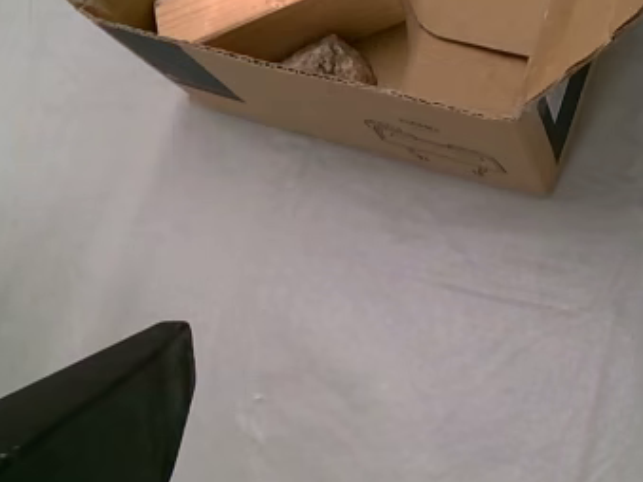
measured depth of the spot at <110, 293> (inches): 15
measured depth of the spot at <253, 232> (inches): 14
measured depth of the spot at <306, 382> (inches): 13
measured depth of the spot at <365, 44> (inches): 14
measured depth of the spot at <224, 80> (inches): 13
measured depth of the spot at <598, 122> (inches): 12
